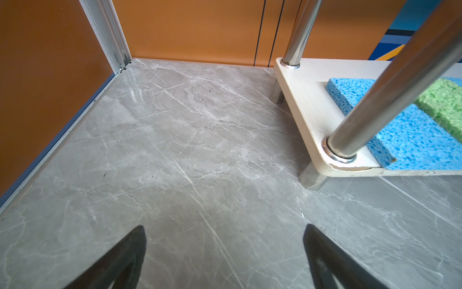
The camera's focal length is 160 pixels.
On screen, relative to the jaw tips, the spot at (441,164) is higher.
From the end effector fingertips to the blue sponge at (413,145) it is 180 mm.
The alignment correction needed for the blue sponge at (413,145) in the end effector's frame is 167 mm to the right and 21 mm up.
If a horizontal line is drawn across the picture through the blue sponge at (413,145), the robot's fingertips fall below it.
